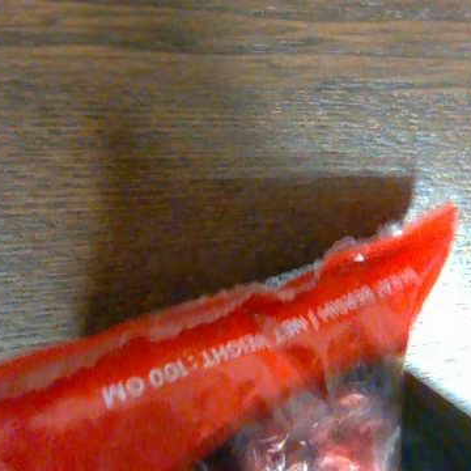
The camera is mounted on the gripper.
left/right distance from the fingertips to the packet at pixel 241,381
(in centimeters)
0.2 cm right
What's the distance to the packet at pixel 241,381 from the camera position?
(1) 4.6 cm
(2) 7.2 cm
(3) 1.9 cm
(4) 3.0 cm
(2)
